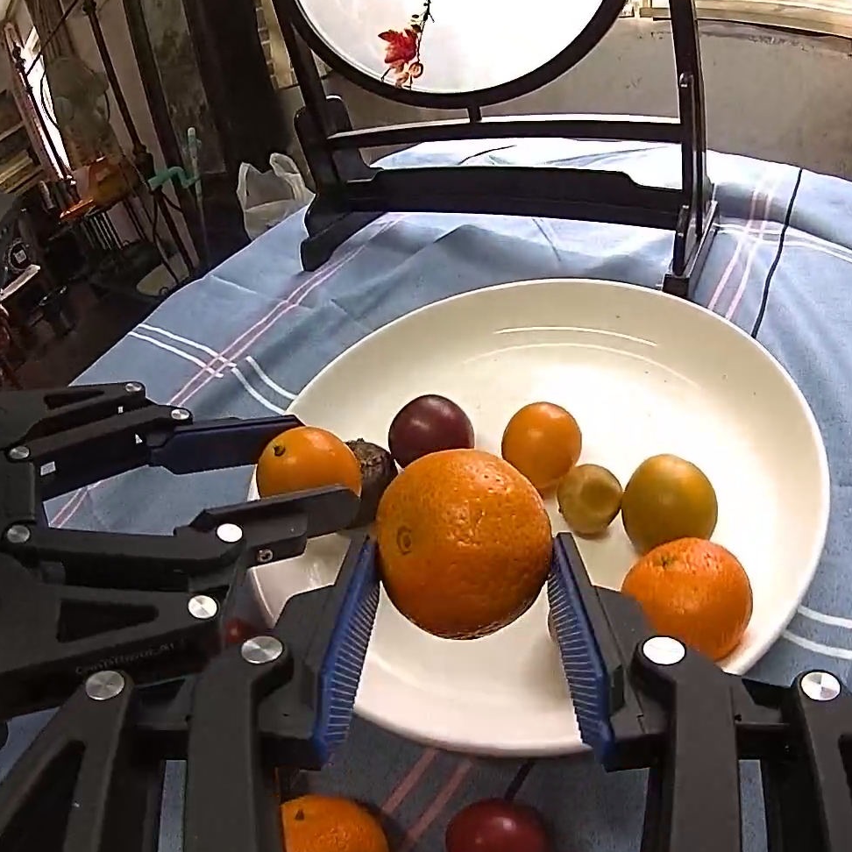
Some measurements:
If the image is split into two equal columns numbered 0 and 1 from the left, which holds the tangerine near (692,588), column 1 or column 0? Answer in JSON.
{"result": "column 1"}
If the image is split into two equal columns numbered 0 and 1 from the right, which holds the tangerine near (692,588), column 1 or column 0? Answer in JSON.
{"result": "column 0"}
